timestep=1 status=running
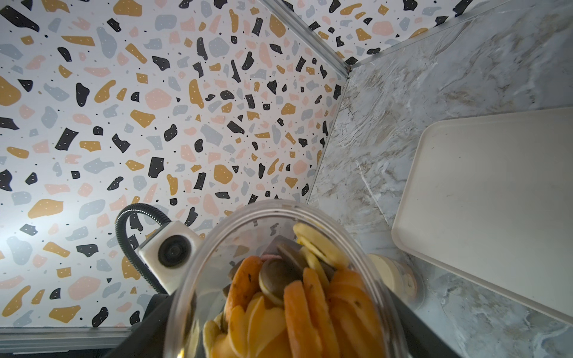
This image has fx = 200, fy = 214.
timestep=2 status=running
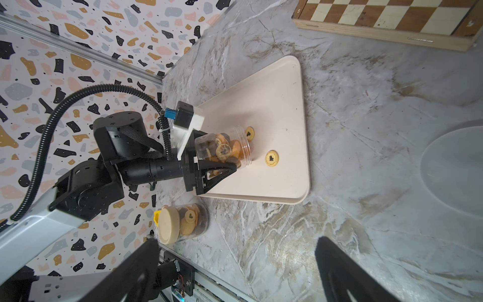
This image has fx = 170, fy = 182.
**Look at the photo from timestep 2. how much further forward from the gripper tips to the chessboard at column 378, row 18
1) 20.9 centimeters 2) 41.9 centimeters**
1)

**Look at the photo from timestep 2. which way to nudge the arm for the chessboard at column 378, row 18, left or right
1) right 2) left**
1)

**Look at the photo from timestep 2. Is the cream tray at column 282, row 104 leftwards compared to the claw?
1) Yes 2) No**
2)

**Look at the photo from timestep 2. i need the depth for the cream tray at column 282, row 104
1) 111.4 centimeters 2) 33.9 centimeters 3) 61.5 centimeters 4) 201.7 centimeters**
2)

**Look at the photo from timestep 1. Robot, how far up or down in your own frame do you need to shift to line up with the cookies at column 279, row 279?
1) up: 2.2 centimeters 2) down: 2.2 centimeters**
1)

